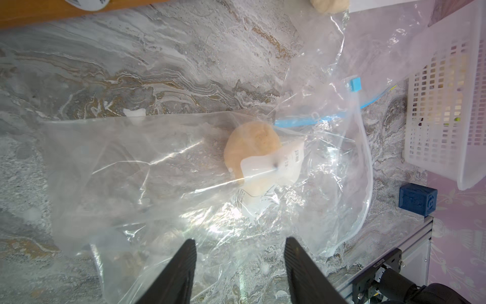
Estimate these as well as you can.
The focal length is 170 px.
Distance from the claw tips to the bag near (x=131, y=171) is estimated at 15.8 cm.
